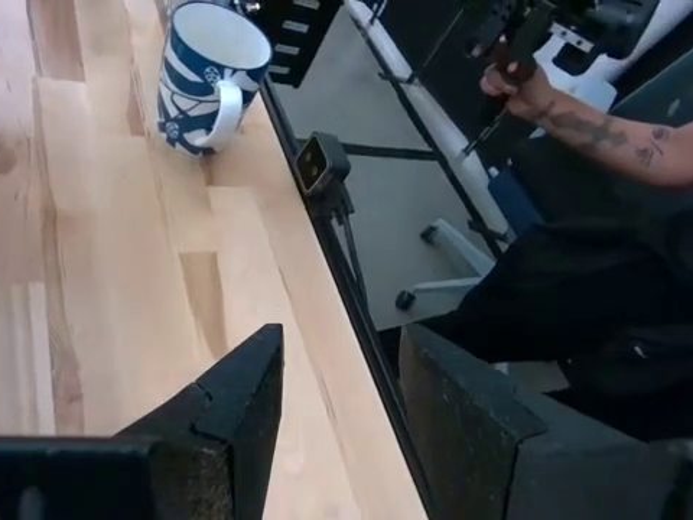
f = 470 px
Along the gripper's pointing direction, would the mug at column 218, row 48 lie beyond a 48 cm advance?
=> No
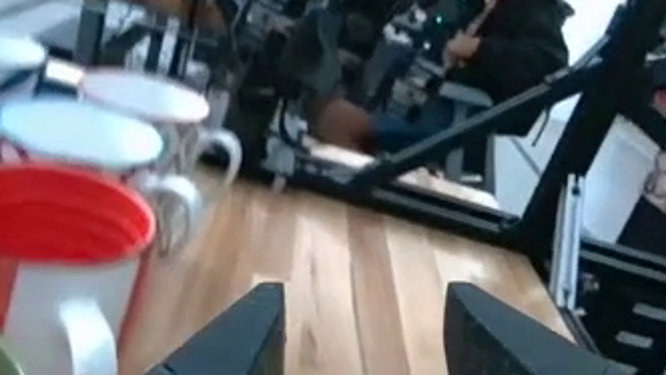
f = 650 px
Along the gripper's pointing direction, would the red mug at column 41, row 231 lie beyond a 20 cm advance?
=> No
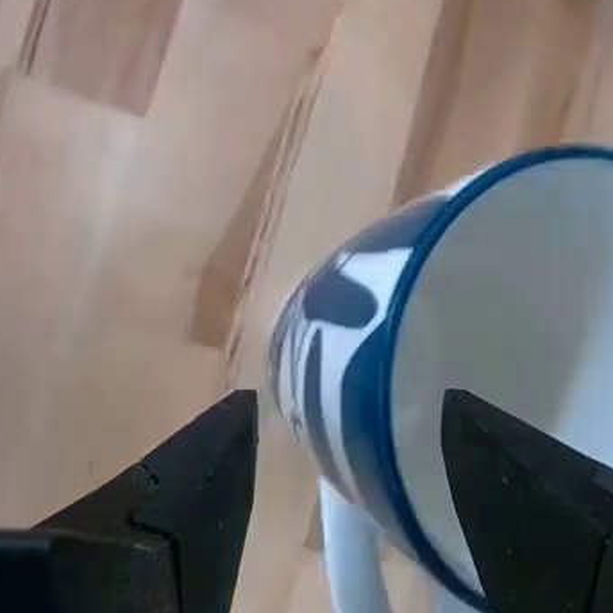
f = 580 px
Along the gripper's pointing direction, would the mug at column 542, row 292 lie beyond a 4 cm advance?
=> No
